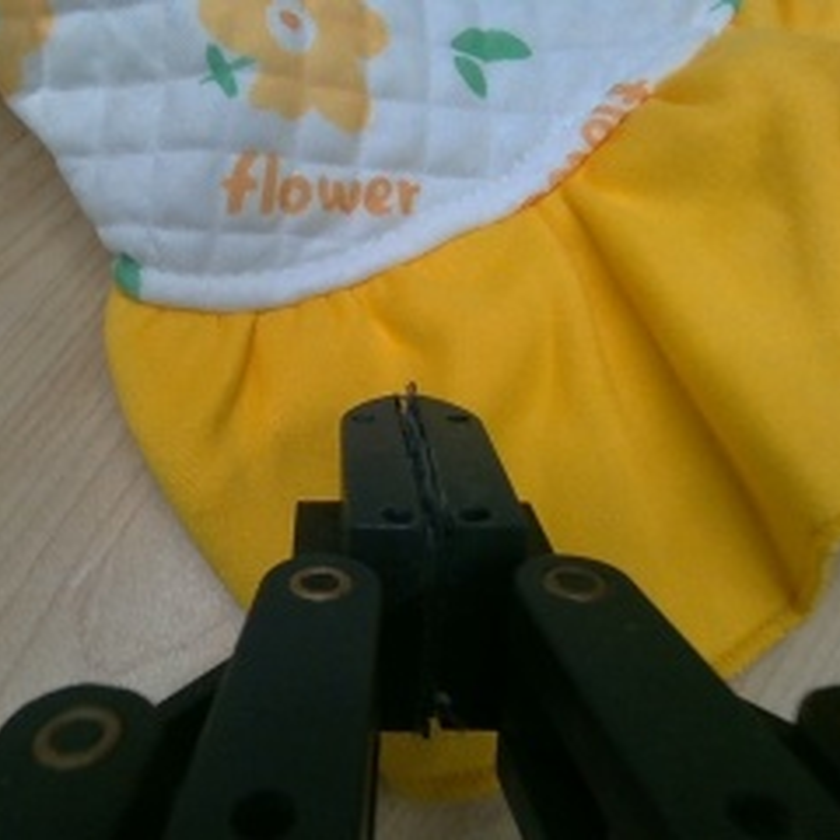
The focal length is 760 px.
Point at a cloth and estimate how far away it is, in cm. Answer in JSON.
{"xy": [729, 330], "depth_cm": 10.1}
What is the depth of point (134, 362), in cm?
10.9
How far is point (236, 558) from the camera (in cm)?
9.8
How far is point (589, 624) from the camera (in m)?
0.065
